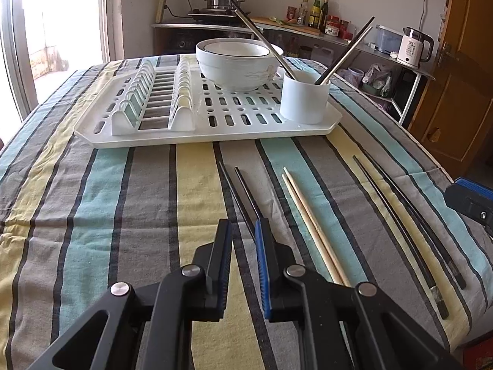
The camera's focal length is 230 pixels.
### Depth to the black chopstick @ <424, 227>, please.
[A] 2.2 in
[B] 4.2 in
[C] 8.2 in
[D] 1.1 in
[C]

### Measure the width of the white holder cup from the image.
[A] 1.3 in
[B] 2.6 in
[B]

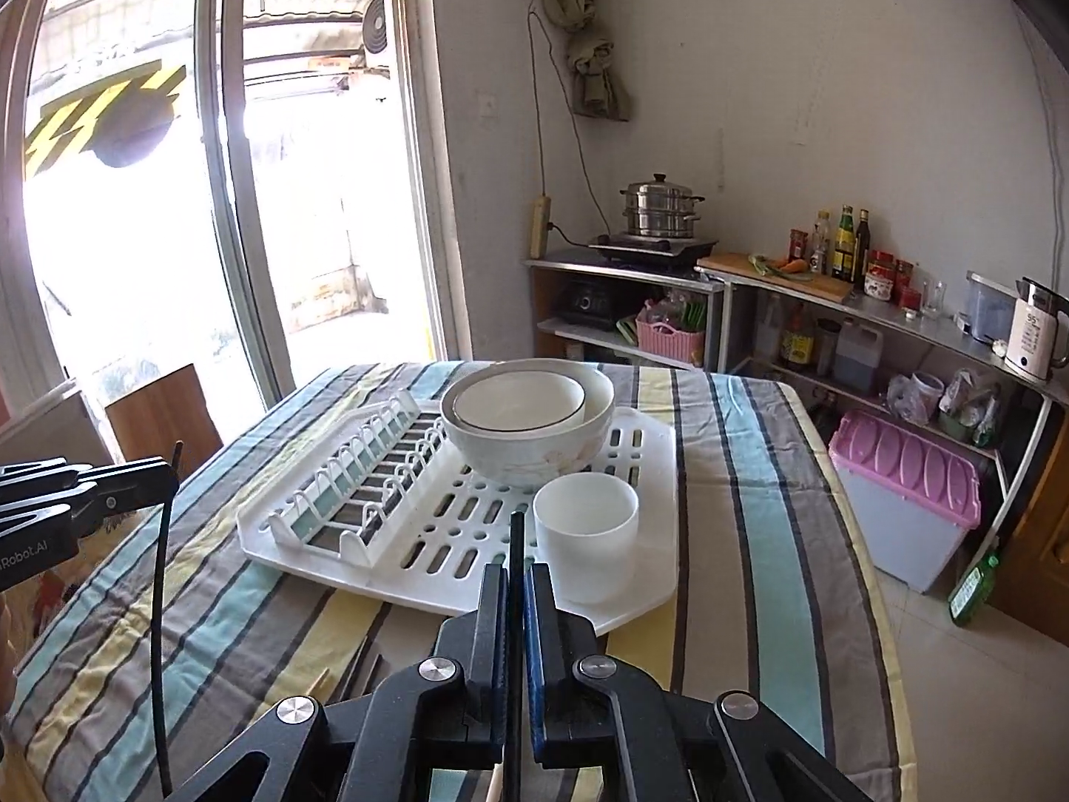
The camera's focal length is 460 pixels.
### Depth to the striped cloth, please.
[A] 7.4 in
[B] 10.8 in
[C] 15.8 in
[B]

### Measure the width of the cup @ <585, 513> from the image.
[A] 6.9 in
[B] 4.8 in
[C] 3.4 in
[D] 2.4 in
[D]

